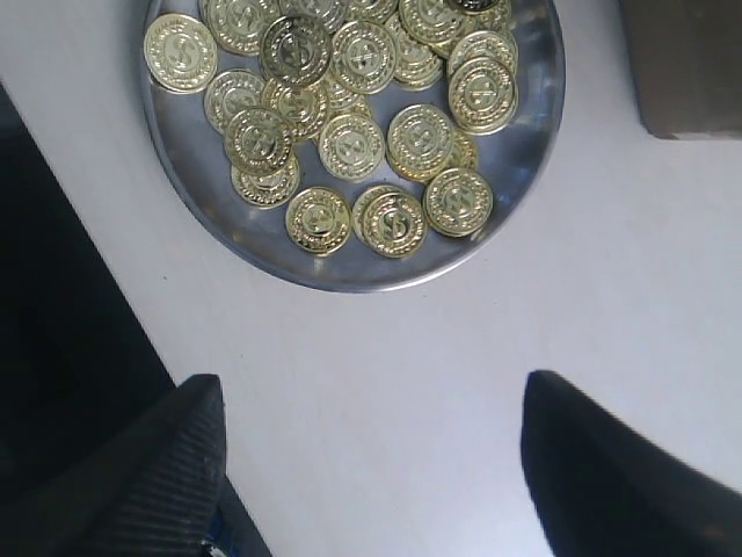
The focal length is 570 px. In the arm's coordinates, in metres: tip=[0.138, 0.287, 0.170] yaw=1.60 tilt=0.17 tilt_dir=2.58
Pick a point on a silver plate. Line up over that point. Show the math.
Silver plate: at (349, 277)
Where the gripper would land: (334, 245)
Offset right in the picture: about 0.008 m
Offset up in the picture: about -0.016 m
Picture right, in the arm's axes = (cos(yaw), sin(yaw)) = (cos(1.60), sin(1.60)) = (-0.029, 1.000)
Picture up, in the arm's axes = (-sin(yaw), cos(yaw)) = (-1.000, -0.029)
Move = offset right * picture right + offset up * picture up = 0.008 * (-0.029, 1.000) + (-0.016) * (-1.000, -0.029) = (0.016, 0.008) m
Goal = tip + move = (0.138, 0.287) + (0.016, 0.008) = (0.154, 0.295) m
Length of the move = sqrt(0.016^2 + 0.008^2) = 0.018 m
Lined up to begin with (within 0.02 m)? 0.018 < 0.02, so yes
